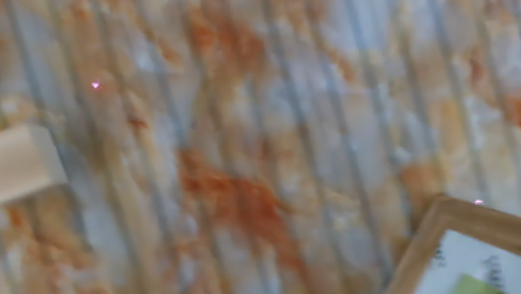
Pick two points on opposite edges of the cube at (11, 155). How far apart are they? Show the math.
Actual size ≈ 6.1 cm
Opposite edges: (3, 130), (26, 195)
Size in pixels = sqrt((26 - 3)^2 + (195 - 130)^2) = 69 px
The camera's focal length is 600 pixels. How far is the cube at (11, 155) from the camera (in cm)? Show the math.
Distance from the camera = focal length * actual size / size in pixels = 600 * 6.1 / 69 = 53.0 cm
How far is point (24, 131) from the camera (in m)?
0.535
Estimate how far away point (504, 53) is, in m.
0.610
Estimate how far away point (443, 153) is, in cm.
61.3
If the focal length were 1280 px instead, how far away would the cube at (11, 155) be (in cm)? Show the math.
Distance from the camera = focal length * actual size / size in pixels = 1280 * 6.1 / 69 = 113.2 cm
